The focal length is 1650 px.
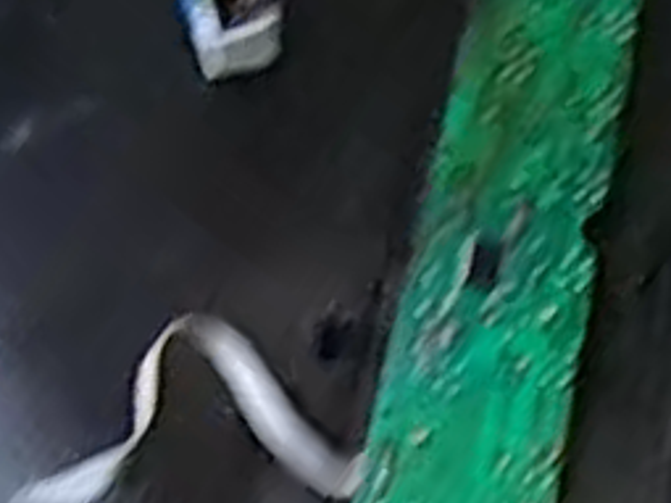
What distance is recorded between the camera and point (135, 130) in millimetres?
476

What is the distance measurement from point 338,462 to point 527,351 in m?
0.058

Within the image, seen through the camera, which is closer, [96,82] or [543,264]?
[543,264]

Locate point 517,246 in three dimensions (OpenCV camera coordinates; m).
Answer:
(0.048, -0.001, 0.442)

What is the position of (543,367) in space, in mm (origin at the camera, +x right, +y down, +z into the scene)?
(53, 29, 424)

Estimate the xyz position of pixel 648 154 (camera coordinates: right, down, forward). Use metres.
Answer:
(0.090, -0.028, 0.481)

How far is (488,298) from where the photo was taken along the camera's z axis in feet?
1.425

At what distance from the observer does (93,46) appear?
1.602 ft

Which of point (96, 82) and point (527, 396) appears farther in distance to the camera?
point (96, 82)

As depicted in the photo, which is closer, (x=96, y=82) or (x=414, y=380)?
(x=414, y=380)

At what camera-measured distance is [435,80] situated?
473 millimetres

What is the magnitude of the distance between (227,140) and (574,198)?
10.1cm

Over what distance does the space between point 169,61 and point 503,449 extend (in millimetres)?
154

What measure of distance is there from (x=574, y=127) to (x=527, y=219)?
0.106ft

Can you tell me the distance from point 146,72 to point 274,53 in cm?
3.8

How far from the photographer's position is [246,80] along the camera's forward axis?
18.85 inches

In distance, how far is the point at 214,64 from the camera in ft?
1.568

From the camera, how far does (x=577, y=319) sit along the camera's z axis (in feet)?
1.423

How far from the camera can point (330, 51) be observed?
0.478 meters

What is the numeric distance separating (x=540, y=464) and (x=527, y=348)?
0.033 meters

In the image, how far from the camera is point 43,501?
0.373 metres
